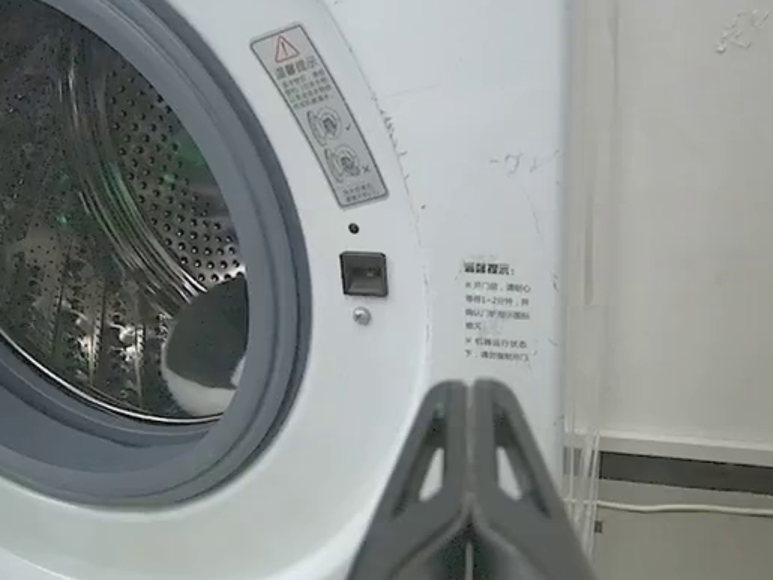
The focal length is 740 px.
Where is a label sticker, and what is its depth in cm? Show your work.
Position in the image: (285, 53)
Edges: (274, 31), (369, 200)
Size in pixels = √((369 - 274)² + (200 - 31)²) = 194 px
Actual size ≈ 8.1 cm
Distance = focal length · actual size / size in pixels = 740 · 8.1 / 194 = 30.9 cm
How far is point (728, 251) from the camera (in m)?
0.806
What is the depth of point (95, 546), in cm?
49.6
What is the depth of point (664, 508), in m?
0.915
